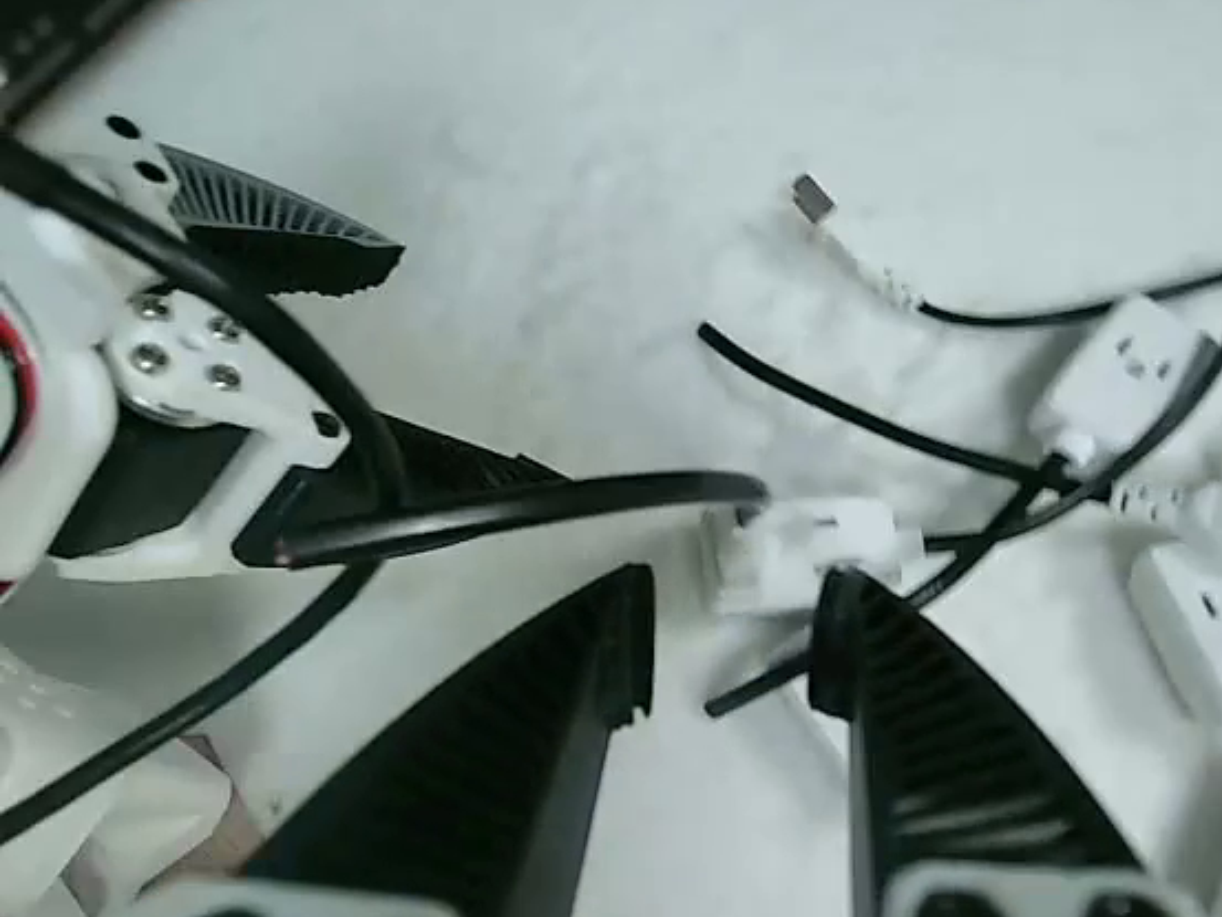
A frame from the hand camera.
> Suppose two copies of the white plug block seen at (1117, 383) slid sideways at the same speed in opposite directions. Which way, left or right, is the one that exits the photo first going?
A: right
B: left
A
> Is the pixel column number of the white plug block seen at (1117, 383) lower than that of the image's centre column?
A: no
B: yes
A
